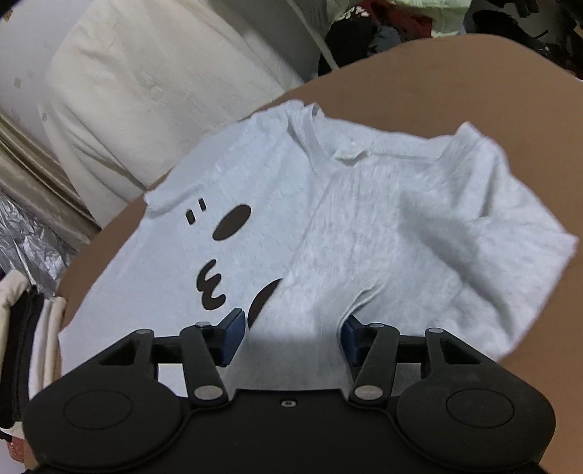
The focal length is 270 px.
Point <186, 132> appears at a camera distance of 644 millimeters.
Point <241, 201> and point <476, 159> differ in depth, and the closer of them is point <476, 159>.
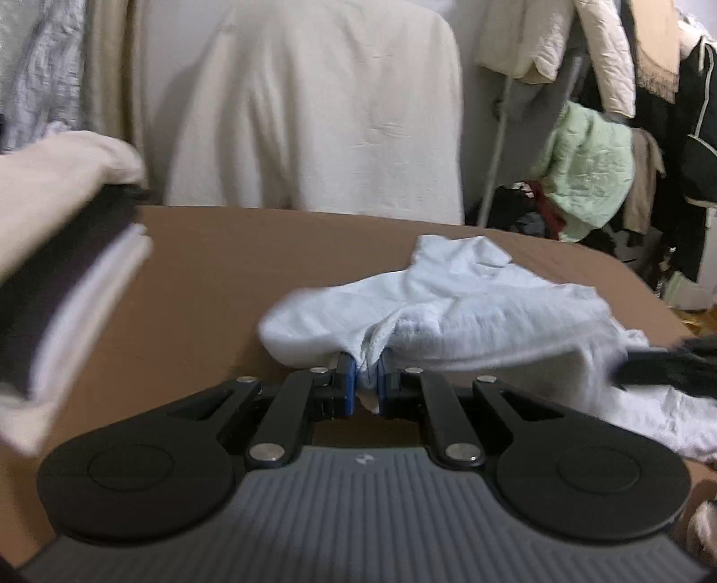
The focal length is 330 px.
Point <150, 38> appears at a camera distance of 848 millimeters.
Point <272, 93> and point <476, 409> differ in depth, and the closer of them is point <476, 409>.
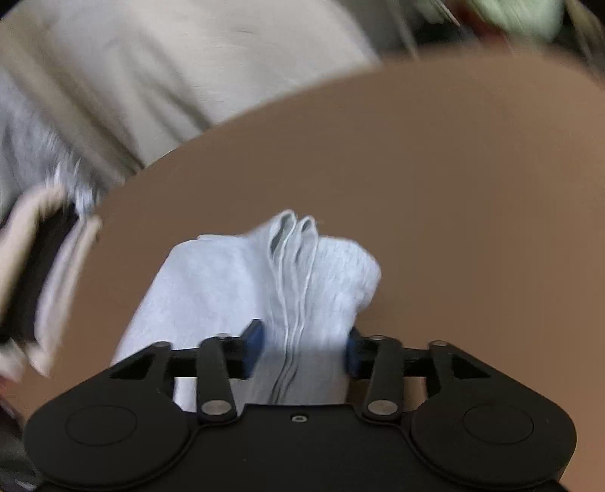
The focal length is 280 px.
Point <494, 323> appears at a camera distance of 126 millimeters.
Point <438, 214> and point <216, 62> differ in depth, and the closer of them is point <438, 214>.
